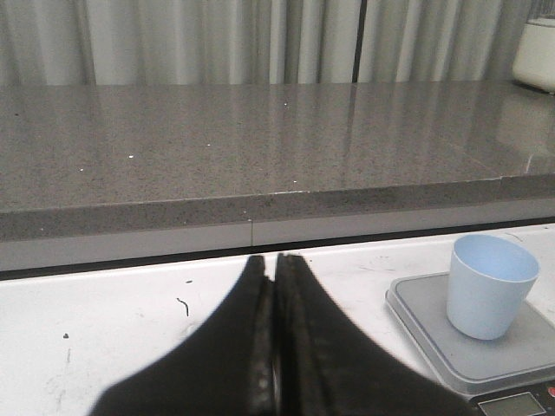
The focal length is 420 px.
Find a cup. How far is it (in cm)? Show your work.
Pixel: (490, 287)
Edges: (479, 339), (500, 237)
Apparent span = sqrt((500 - 479)^2 + (339 - 237)^2) = 104 px
Physical span ≈ 10.2 cm
Depth = focal length * physical span / apparent span = 420 * 10.2 / 104 = 41.2 cm
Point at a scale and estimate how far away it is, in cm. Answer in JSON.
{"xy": [434, 334], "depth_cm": 42.4}
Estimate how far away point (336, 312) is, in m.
0.088
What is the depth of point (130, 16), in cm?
106.1
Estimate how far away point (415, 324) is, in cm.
43.8
